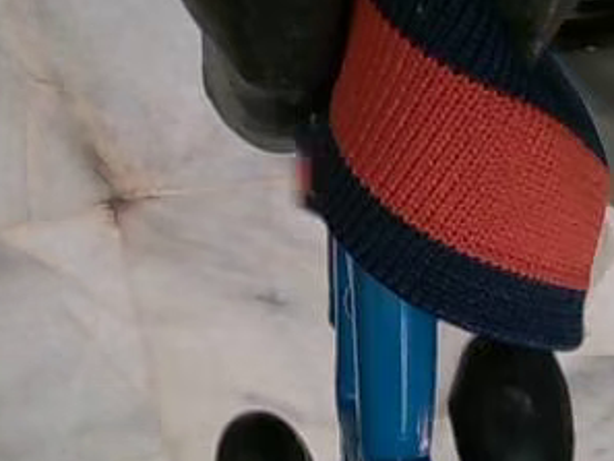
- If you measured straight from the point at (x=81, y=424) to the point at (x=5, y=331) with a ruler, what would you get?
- 16.7 cm
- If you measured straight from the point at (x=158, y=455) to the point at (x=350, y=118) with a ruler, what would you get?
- 109.5 cm
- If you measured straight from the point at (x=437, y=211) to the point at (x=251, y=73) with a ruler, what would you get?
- 1.9 cm
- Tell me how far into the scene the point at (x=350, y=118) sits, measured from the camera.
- 6.4 cm
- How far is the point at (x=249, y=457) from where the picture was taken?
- 14.7 cm
